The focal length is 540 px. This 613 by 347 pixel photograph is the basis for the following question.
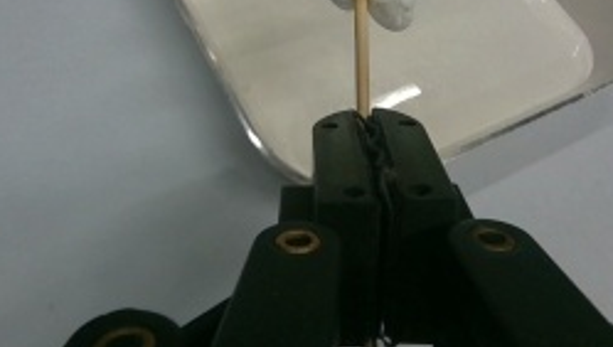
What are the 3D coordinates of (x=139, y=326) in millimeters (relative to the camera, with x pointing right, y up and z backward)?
(-19, -17, -63)

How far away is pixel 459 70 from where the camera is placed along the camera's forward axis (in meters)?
0.186

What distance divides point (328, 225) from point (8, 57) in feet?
0.447

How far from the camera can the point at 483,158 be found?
0.174 m

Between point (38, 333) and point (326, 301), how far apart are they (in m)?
0.102

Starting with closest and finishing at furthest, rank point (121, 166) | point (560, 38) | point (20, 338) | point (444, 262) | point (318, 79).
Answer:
1. point (444, 262)
2. point (20, 338)
3. point (121, 166)
4. point (318, 79)
5. point (560, 38)

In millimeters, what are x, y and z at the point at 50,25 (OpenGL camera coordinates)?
(-84, 48, -172)

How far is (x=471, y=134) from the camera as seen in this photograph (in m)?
0.175

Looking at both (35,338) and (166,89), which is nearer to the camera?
(35,338)

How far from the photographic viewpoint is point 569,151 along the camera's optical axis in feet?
0.592

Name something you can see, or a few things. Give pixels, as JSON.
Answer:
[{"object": "thin wooden skewer", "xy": [358, 28]}]

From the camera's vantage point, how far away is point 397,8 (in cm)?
9.9

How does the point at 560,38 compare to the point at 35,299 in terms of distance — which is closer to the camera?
the point at 35,299

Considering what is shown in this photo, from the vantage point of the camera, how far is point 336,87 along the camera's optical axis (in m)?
0.175

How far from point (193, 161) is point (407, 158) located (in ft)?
0.287

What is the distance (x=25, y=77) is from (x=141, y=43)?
36 mm

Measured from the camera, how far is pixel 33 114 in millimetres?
158

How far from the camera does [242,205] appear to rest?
15.5 cm
